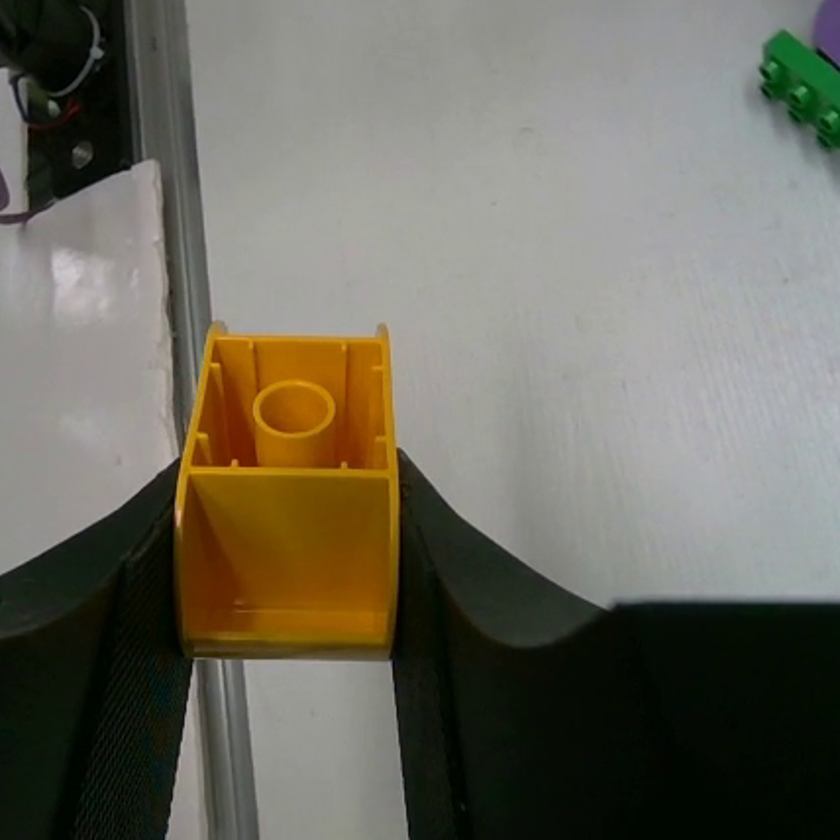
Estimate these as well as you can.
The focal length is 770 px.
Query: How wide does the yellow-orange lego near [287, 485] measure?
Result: 0.03m.
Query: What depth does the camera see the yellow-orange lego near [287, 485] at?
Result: 0.11m.
